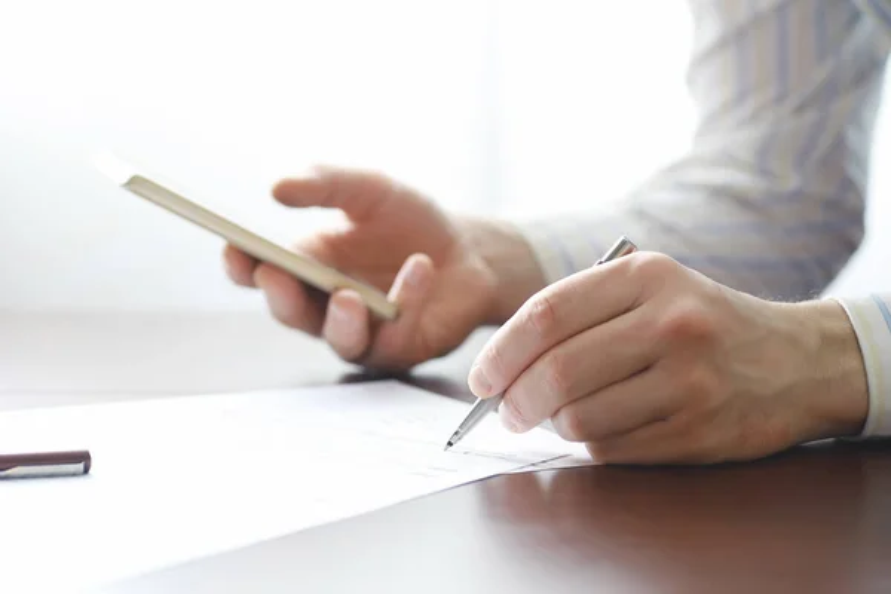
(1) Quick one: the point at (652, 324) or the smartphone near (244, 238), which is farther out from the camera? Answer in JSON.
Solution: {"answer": "smartphone near (244, 238)"}
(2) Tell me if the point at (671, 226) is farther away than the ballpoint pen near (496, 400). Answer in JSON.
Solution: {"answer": true}
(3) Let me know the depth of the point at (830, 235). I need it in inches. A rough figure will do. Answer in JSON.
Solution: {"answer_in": 40}
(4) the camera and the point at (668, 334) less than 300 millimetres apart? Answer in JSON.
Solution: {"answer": false}
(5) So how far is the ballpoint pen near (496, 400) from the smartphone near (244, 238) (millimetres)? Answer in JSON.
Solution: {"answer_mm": 233}
